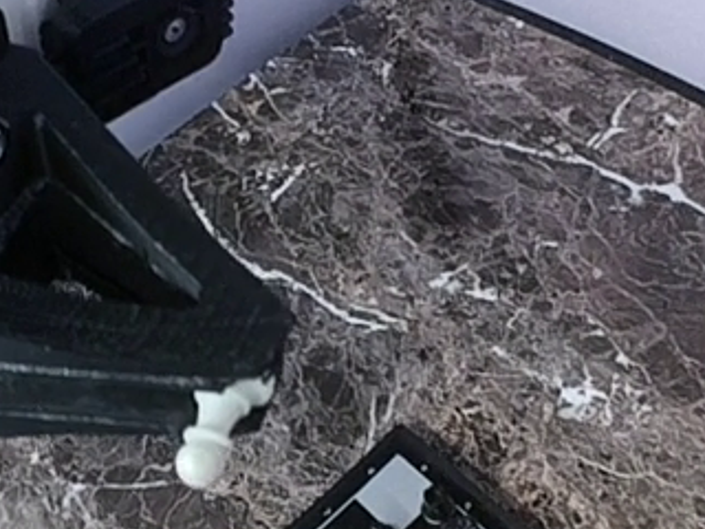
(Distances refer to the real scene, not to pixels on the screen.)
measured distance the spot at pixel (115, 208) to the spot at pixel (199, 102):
0.540m.
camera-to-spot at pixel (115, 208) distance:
0.133m.
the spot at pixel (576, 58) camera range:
0.573m.
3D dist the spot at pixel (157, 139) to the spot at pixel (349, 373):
0.302m.
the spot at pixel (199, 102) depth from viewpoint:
0.648m.
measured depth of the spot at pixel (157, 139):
0.633m.
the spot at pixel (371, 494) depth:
0.383m.
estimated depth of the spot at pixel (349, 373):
0.450m.
